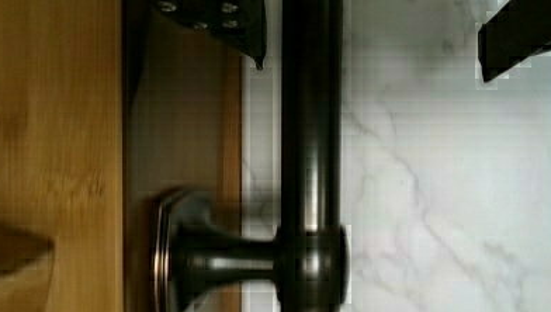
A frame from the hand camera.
What distance separates the black bar handle at (311, 130) from the camera? Answer in a sentence. Answer: The estimated depth of the black bar handle at (311, 130) from the camera is 147 millimeters.
Could you estimate how far point (453, 266) is from the camera? Answer in a sentence. Answer: Point (453, 266) is at a depth of 220 millimeters.
hey which is further back, point (204, 159) or point (364, 290)
Answer in a sentence. Answer: Comparing point (204, 159) with point (364, 290), the object at greater depth is point (364, 290).
